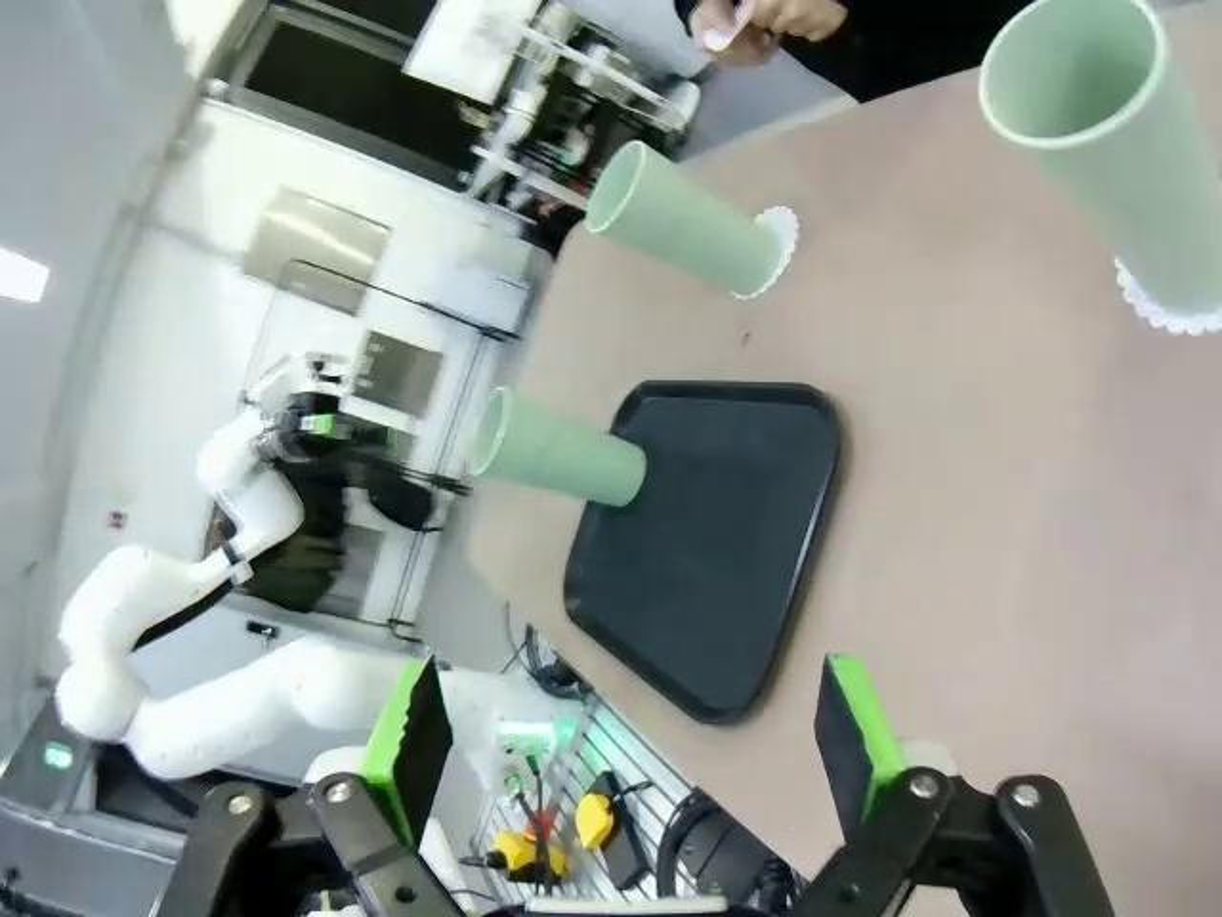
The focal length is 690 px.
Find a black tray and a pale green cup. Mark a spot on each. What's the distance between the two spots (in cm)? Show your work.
Black tray: at (684, 577), depth ≈ 58.1 cm
Pale green cup: at (531, 447), depth ≈ 61.5 cm
Offset across the image ≈ 17.3 cm
Depth offset = 61.5 - 58.1 = 3.4 cm
Straight-line distance = sqrt(offset across the image^2 + depth offset^2) = sqrt(17.3^2 + 3.4^2) = 17.6 cm
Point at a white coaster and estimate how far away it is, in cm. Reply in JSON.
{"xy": [778, 218], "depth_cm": 60.9}
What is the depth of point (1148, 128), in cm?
16.4
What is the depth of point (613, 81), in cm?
292.5
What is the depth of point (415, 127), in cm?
412.0
